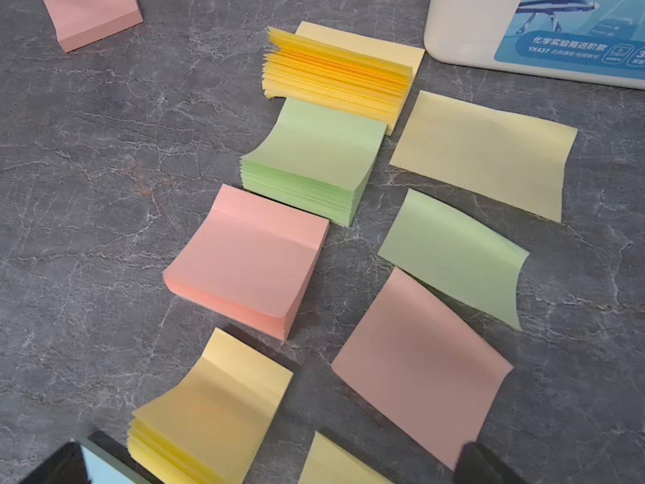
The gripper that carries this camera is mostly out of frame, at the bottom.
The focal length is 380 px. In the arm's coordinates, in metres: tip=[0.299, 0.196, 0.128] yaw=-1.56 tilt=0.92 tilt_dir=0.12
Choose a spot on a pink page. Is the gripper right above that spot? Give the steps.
Pink page: at (417, 363)
Spot straight below the gripper: (302, 455)
Error right in the picture ≈ 0.064 m
Error up in the picture ≈ 0.043 m
Picture right, in the arm's axes = (cos(yaw), sin(yaw)) = (cos(-1.56), sin(-1.56)) = (0.011, -1.000)
Picture up, in the arm's axes = (-sin(yaw), cos(yaw)) = (1.000, 0.011)
Move = error right · picture right + error up · picture up = 0.064 · (0.011, -1.000) + 0.043 · (1.000, 0.011) = (0.044, -0.064) m
Target = tip + move = (0.299, 0.196) + (0.044, -0.064) = (0.343, 0.132) m
Distance to move = √(0.044² + (-0.064)²) = 0.078 m
Lined up (within 0.02 m)? 0.078 ≥ 0.02, so no
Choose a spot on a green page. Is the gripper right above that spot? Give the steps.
Green page: at (439, 244)
Spot straight below the gripper: (302, 455)
Error right in the picture ≈ 0.087 m
Error up in the picture ≈ 0.108 m
Picture right, in the arm's axes = (cos(yaw), sin(yaw)) = (cos(-1.56), sin(-1.56)) = (0.011, -1.000)
Picture up, in the arm's axes = (-sin(yaw), cos(yaw)) = (1.000, 0.011)
Move = error right · picture right + error up · picture up = 0.087 · (0.011, -1.000) + 0.108 · (1.000, 0.011) = (0.109, -0.086) m
Target = tip + move = (0.299, 0.196) + (0.109, -0.086) = (0.408, 0.110) m
Distance to move = √(0.109² + (-0.086)²) = 0.139 m
Lined up (within 0.02 m)? 0.139 ≥ 0.02, so no
